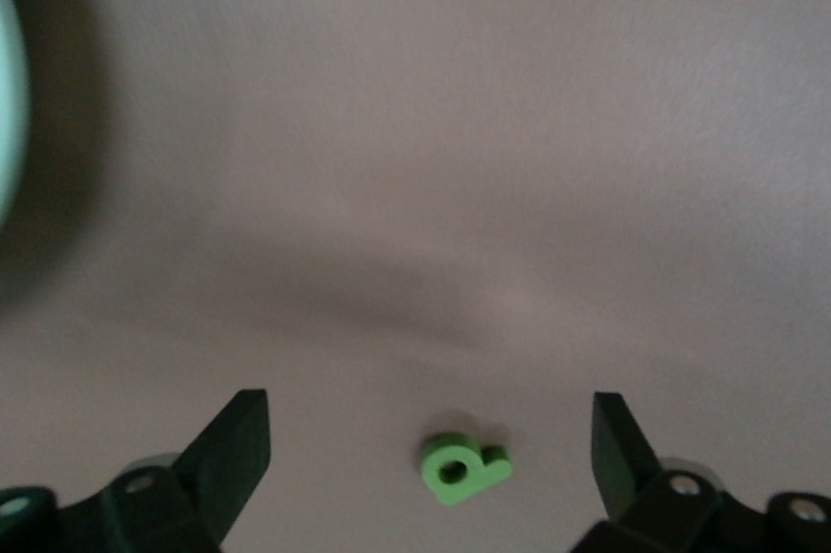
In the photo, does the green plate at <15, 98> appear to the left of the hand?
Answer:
yes
